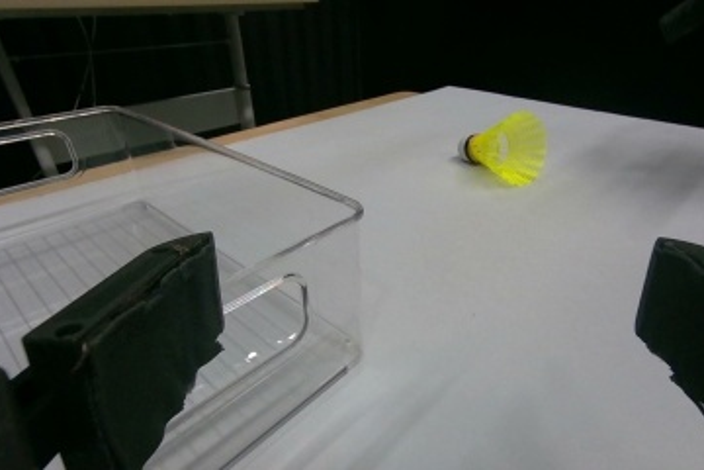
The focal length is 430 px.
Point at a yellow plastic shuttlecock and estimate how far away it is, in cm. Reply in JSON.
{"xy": [509, 147], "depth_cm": 39.7}
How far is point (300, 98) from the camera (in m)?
2.060
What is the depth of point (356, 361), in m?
0.201
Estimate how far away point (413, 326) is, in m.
0.224
